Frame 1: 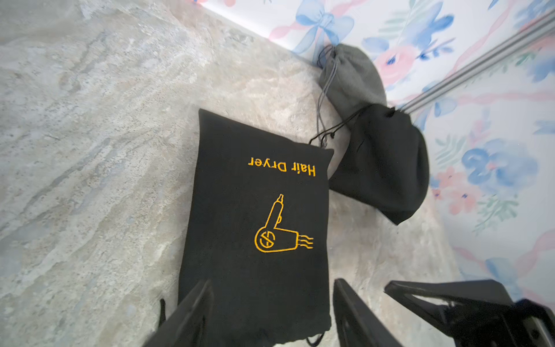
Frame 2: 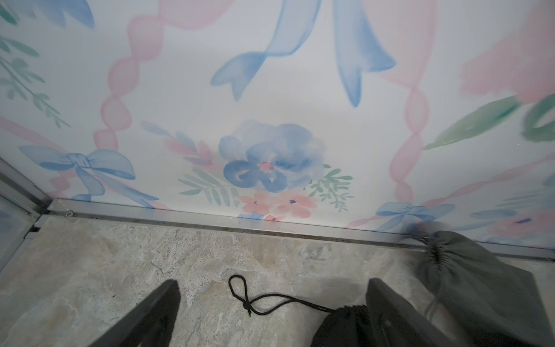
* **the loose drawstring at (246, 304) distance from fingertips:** 24.5cm.
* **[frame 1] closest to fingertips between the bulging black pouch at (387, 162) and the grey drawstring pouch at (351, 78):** The bulging black pouch.
